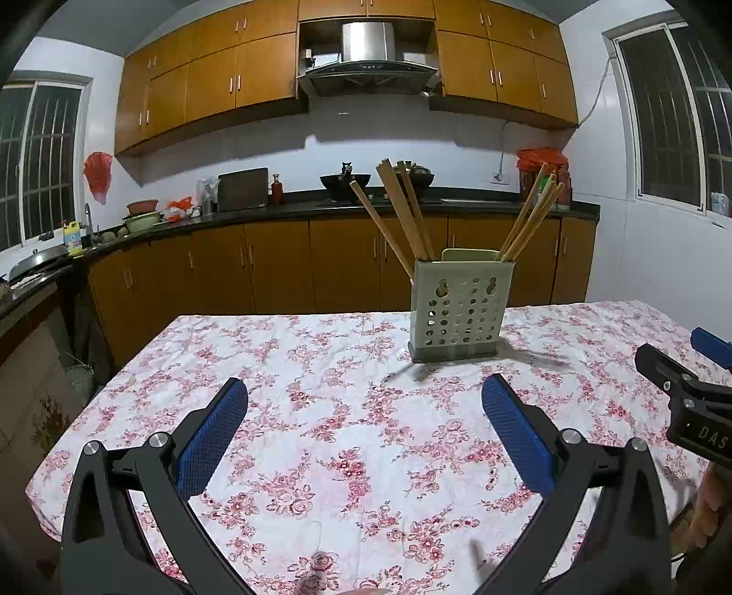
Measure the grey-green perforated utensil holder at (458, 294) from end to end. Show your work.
Physical size ≈ 15.6 cm
Edge pixels: (458, 359), (464, 249)
Size in the image = √((464 - 458)² + (359 - 249)²) = 110 px
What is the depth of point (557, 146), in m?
1.699
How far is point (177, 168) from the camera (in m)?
1.804
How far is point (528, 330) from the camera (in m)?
0.442
